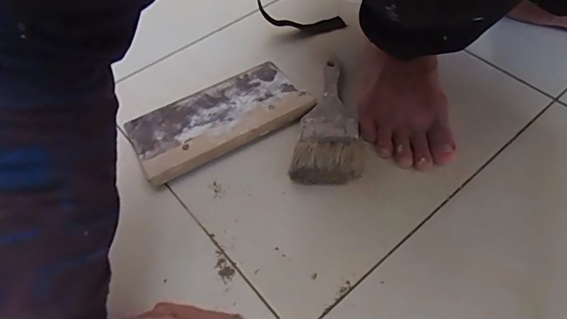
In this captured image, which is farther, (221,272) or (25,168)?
(221,272)

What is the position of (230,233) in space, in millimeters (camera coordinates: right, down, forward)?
(-50, 72, 425)

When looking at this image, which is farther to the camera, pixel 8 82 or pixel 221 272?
pixel 221 272

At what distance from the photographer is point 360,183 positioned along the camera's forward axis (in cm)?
44.1

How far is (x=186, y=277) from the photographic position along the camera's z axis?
0.41m

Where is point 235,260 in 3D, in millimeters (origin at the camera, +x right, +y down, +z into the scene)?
(-44, 94, 408)

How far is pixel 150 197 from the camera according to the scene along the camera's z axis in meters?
0.47

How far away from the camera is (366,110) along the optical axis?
1.550 ft

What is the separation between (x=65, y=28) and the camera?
0.927 feet

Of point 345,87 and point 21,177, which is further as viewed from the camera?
point 345,87

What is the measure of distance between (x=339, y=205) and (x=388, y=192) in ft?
0.17

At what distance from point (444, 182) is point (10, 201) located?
1.203 ft

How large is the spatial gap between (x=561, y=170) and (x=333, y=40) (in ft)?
1.12

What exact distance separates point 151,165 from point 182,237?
9.0cm

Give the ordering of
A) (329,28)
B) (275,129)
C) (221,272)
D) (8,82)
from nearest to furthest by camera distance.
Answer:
(8,82) → (221,272) → (275,129) → (329,28)

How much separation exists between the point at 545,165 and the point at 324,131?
0.24 metres

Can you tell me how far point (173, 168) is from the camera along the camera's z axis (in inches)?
18.21

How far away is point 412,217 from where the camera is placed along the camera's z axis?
0.41m

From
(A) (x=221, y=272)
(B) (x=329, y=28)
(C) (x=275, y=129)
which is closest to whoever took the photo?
(A) (x=221, y=272)

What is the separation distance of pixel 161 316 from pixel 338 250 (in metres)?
0.16

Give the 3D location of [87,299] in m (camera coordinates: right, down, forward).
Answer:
(-0.131, 0.094, 0.308)

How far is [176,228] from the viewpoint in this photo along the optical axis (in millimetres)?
441

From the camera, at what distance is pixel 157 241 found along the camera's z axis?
0.44 metres
